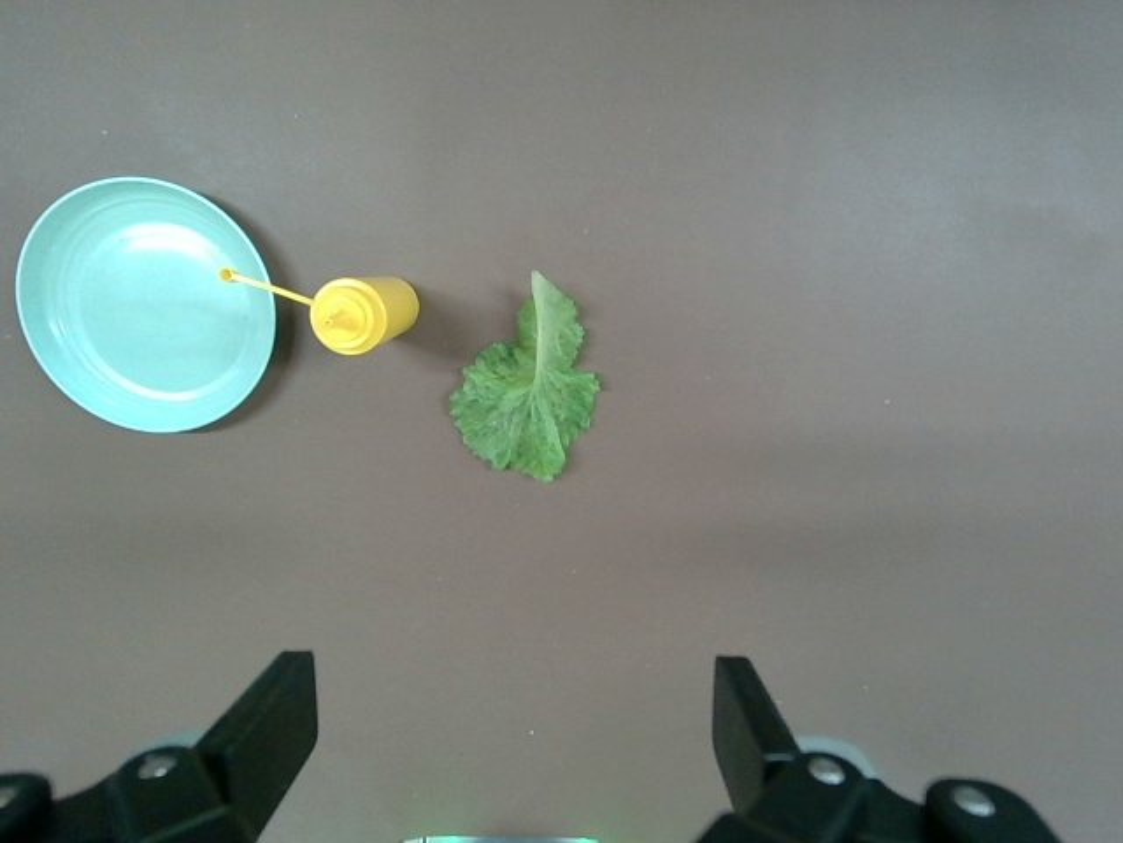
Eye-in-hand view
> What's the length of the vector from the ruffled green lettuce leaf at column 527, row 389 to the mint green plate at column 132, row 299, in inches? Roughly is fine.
About 13 inches.
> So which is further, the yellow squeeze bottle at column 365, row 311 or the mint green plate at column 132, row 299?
The mint green plate.
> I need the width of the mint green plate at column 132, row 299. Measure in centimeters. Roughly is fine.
About 20 centimeters.
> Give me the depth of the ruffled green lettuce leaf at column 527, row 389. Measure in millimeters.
About 563 millimeters.
